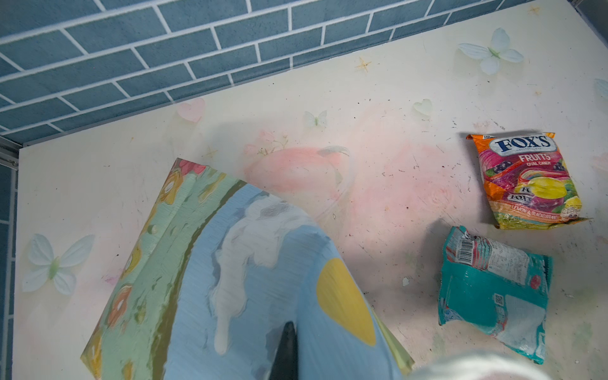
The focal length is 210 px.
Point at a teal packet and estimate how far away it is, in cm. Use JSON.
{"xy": [495, 277], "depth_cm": 27.8}
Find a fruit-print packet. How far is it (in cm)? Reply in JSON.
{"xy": [533, 197], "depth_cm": 30.3}
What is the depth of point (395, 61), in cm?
41.4
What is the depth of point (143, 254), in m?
0.215
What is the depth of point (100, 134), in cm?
39.1
